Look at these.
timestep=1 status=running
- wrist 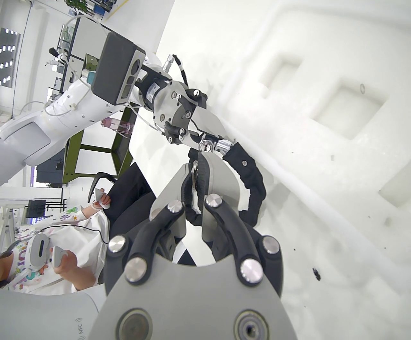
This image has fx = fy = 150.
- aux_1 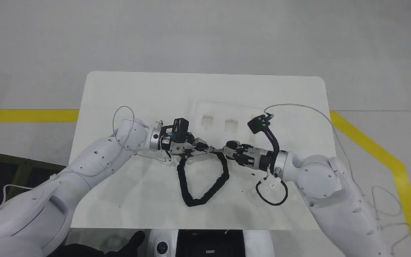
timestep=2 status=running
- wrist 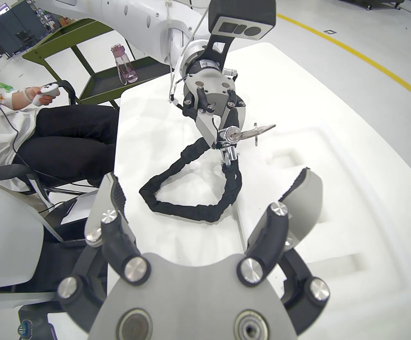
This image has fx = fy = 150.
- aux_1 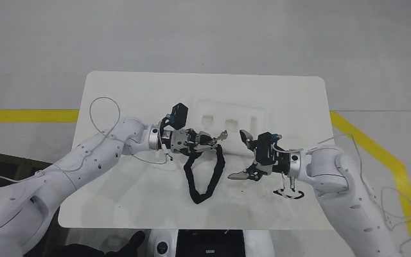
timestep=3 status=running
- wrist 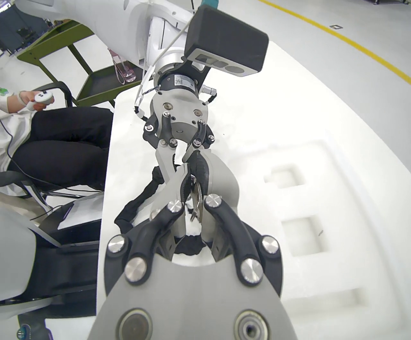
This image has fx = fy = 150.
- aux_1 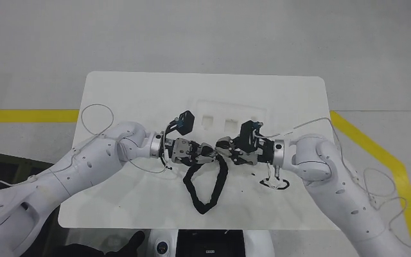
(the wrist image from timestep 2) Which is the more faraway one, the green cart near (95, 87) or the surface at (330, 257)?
The green cart near (95, 87).
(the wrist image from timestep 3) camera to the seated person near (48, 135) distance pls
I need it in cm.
About 60 cm.
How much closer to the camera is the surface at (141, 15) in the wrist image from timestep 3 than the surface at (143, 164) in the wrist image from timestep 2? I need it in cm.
17 cm.
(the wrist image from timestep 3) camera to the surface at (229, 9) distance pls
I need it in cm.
About 220 cm.
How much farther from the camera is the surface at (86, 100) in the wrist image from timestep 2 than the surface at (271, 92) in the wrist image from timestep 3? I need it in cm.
45 cm.
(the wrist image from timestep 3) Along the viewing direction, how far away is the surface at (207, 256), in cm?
About 25 cm.
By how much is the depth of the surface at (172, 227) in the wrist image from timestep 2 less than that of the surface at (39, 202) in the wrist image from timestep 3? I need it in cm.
34 cm.
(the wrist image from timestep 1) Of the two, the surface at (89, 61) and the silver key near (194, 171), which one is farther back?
The surface at (89, 61).
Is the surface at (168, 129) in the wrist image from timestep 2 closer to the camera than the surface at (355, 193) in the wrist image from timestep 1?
No.
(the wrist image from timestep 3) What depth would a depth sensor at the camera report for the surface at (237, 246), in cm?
About 7 cm.
